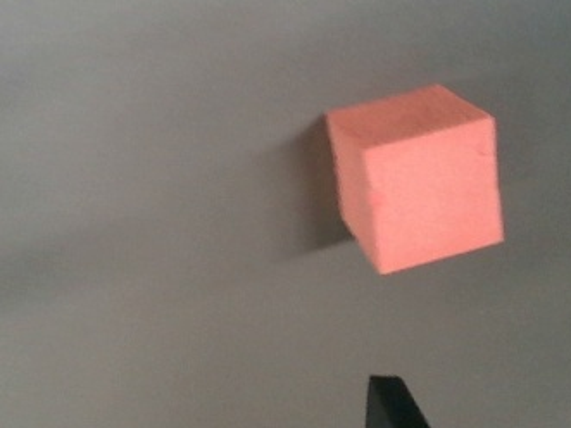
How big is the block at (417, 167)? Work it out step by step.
Real span ≈ 8.0 cm
Opposite edges: (399, 95), (440, 258)
Span in pixels = sqrt((440 - 399)^2 + (258 - 95)^2) = 168 px
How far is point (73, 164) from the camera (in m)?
0.33
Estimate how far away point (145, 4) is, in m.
0.31
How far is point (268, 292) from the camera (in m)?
0.37
